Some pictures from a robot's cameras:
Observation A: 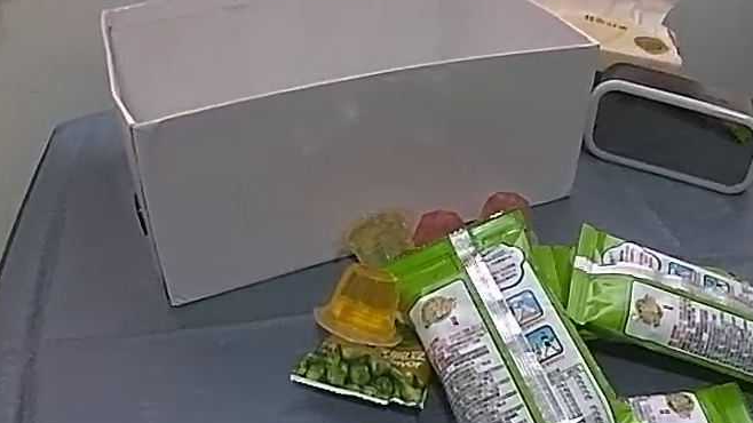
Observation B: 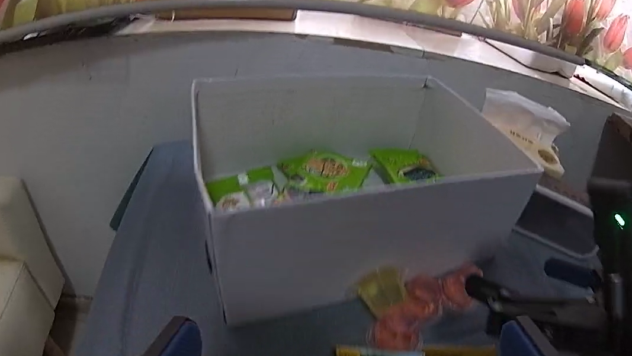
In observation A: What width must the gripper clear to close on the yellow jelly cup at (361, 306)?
40 millimeters

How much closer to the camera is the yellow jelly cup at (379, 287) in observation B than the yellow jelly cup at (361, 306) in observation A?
63 millimeters

